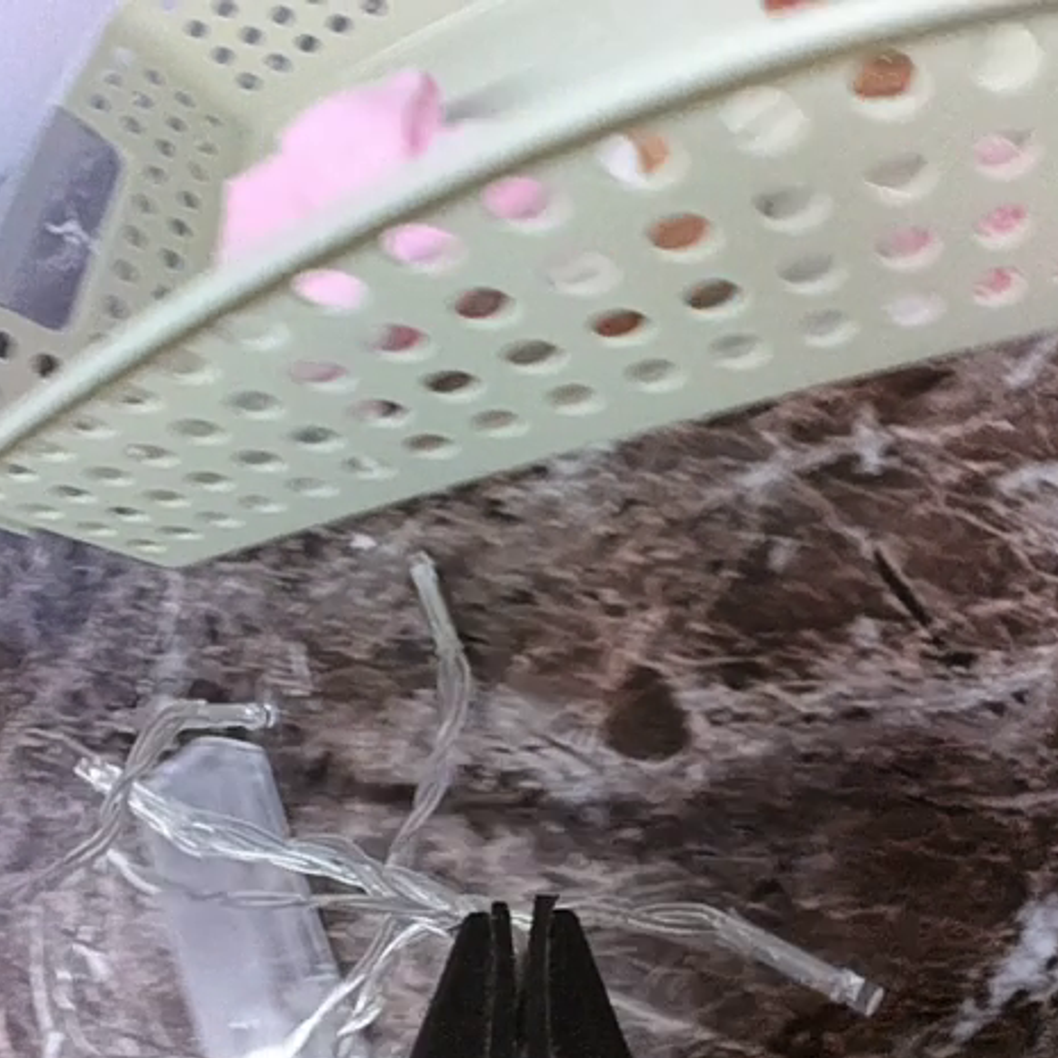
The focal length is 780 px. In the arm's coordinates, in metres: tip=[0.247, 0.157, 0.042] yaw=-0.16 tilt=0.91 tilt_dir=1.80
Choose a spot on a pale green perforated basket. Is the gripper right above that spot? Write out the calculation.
Pale green perforated basket: at (560, 294)
Where the gripper would land: (612, 917)
Gap right in the picture ≈ 0.016 m (measured parallel to the ground, though from here the point appears left of the landing spot)
Gap up in the picture ≈ 0.085 m
Picture right, in the arm's axes = (cos(yaw), sin(yaw)) = (cos(-0.16), sin(-0.16)) = (0.987, -0.159)
Picture up, in the arm's axes = (-sin(yaw), cos(yaw)) = (0.159, 0.987)
Move = gap right · picture right + gap up · picture up = 0.016 · (0.987, -0.159) + 0.085 · (0.159, 0.987) = (0.029, 0.081) m
New position = tip + move = (0.247, 0.157) + (0.029, 0.081) = (0.276, 0.238) m
Length of the move = √(0.029² + 0.081²) = 0.086 m
Lined up (within 0.02 m)? 0.086 ≥ 0.02, so no
